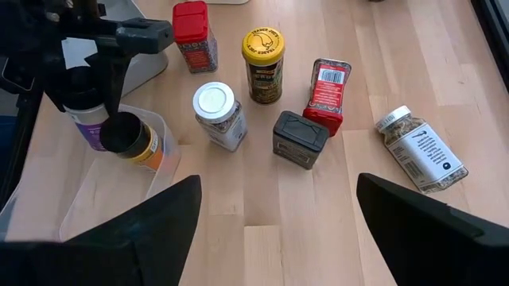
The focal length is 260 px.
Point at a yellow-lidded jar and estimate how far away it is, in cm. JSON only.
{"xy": [262, 63], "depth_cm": 29.3}
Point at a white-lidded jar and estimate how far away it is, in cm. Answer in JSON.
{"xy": [216, 115], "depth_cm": 26.9}
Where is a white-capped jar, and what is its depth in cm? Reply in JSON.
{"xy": [419, 147], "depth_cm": 30.6}
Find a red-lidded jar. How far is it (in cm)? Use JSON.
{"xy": [192, 36], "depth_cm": 33.7}
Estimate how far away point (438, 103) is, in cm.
36.8
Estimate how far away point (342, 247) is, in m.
0.315
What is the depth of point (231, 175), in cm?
35.5
